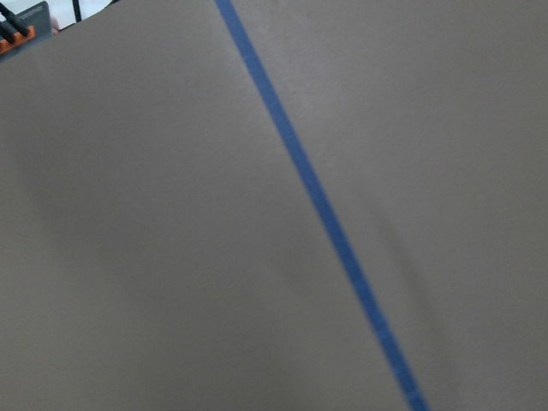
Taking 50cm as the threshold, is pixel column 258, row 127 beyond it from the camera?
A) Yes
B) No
B
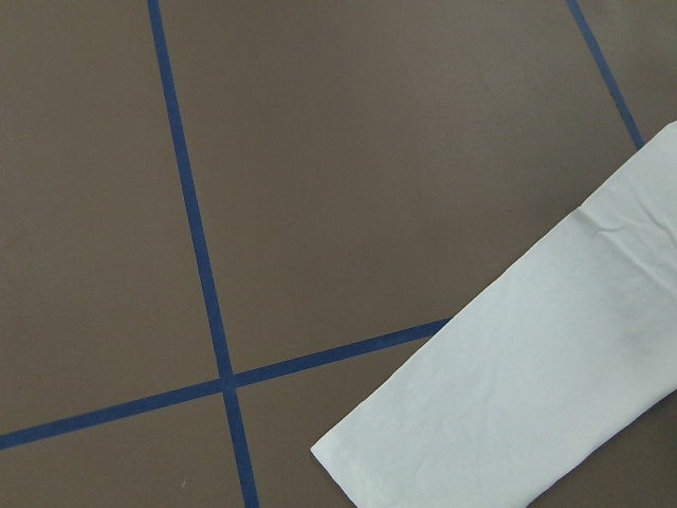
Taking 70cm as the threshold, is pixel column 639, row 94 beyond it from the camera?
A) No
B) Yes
A
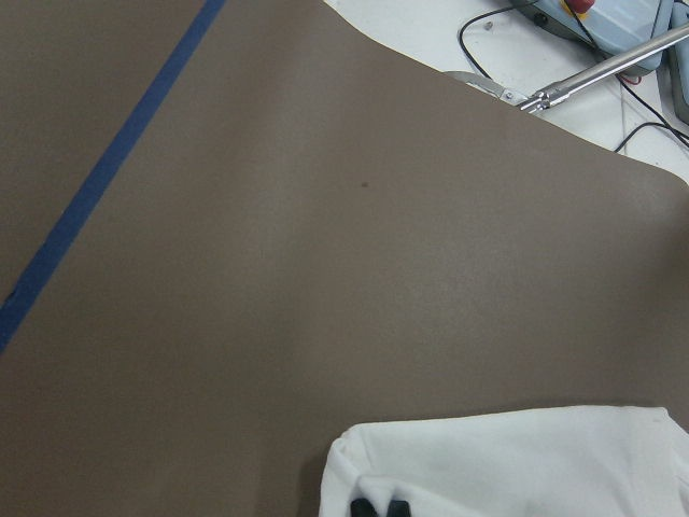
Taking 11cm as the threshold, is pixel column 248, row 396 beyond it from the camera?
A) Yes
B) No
A
